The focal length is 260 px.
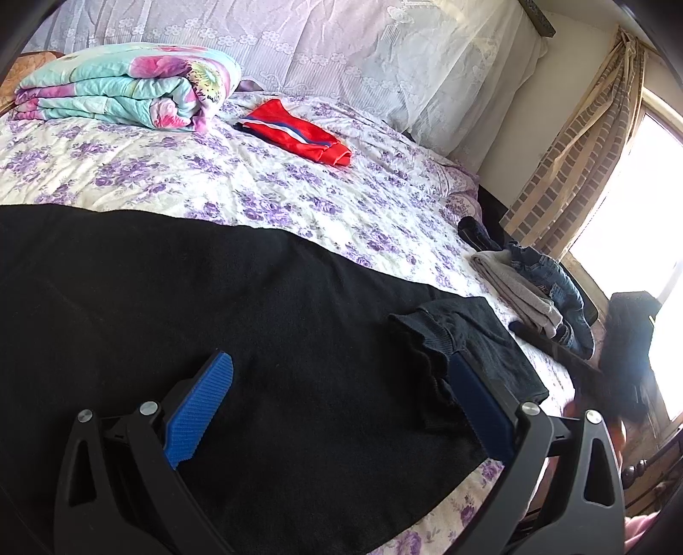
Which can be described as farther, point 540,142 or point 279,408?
point 540,142

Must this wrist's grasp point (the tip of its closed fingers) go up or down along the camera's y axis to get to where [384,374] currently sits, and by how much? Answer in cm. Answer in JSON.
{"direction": "down", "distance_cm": 2.8}

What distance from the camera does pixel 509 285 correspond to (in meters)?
0.480

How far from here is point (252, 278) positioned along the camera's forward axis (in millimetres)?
159

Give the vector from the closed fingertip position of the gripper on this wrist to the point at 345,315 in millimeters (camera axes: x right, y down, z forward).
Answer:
(5, -9, 58)

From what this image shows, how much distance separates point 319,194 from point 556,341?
1.989 feet

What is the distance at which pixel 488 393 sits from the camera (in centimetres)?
7.2

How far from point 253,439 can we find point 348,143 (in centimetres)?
70.5

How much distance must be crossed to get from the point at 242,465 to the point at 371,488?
0.065m

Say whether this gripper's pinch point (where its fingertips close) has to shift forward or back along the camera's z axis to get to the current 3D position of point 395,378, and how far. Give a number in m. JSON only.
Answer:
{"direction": "forward", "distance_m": 0.036}

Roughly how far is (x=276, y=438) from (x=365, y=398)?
0.200ft

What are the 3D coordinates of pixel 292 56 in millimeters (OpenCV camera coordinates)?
(-131, -630, 529)

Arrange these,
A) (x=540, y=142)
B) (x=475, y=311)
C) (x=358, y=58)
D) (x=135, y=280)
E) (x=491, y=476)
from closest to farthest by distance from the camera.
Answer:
(x=135, y=280) → (x=491, y=476) → (x=475, y=311) → (x=358, y=58) → (x=540, y=142)

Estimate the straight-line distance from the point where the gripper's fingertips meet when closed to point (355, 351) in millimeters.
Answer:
41

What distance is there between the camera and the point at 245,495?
2.90 inches

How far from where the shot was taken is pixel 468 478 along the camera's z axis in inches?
5.17

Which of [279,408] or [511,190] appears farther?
[511,190]

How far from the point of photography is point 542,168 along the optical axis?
66.5cm

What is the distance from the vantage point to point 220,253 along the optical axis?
14.9cm

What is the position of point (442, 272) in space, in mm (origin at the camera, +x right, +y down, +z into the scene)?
(159, -12, 380)

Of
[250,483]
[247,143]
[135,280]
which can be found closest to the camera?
[250,483]

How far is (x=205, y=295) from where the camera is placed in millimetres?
128

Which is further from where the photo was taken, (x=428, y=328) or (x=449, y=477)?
(x=428, y=328)

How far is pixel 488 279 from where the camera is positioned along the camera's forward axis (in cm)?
51.2

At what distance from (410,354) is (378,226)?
228 mm

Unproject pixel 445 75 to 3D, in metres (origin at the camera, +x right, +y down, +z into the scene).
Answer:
(0.358, -0.690, 0.629)

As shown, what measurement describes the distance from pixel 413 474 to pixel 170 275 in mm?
174
